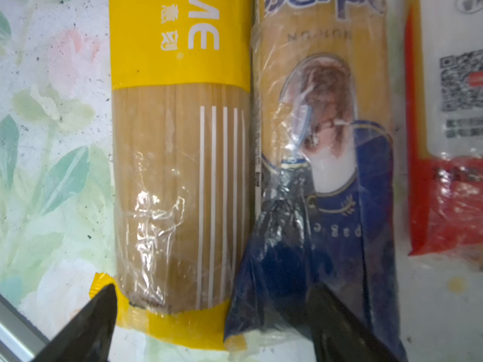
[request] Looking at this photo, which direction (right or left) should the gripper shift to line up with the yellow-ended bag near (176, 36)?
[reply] left
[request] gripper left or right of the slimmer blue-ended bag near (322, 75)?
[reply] left
